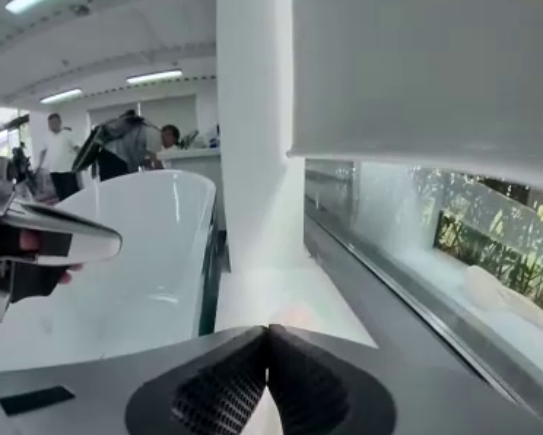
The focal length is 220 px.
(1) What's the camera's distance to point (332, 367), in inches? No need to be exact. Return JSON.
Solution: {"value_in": 3}
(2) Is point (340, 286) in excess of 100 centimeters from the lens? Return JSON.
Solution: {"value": false}
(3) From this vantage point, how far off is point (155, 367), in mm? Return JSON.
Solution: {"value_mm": 60}
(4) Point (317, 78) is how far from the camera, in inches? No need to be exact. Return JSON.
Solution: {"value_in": 15}
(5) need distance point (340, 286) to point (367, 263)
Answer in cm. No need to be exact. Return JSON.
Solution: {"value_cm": 10}
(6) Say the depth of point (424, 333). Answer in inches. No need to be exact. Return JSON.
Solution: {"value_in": 12}
